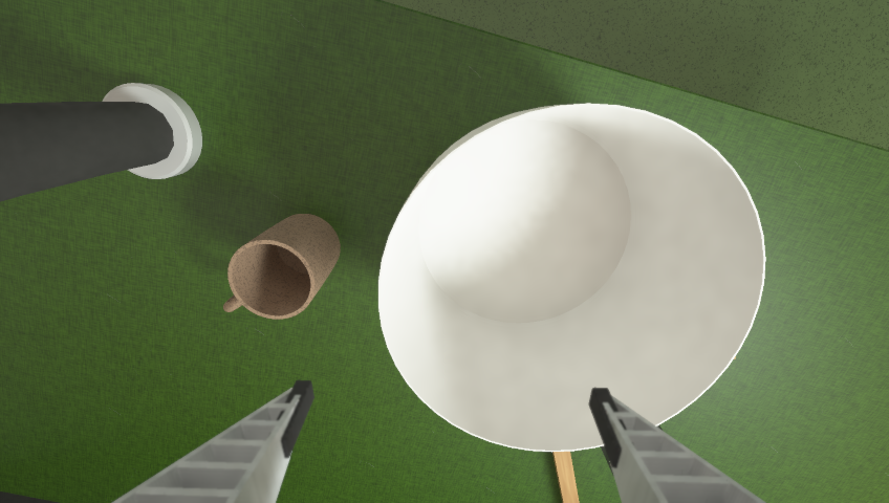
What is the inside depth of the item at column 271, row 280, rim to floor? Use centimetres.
About 9.4 centimeters.

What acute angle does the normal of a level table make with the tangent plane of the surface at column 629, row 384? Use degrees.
About 2°.

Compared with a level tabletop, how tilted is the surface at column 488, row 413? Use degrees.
About 88°.

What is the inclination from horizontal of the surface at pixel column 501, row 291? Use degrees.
About 0°.

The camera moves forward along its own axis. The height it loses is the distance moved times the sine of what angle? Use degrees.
About 70°.

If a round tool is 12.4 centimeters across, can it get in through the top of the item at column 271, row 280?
No.

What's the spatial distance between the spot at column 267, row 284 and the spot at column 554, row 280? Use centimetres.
About 30.3 centimeters.

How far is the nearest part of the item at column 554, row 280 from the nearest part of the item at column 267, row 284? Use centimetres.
About 7.5 centimeters.

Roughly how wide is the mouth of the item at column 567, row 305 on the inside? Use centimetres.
About 25.3 centimeters.

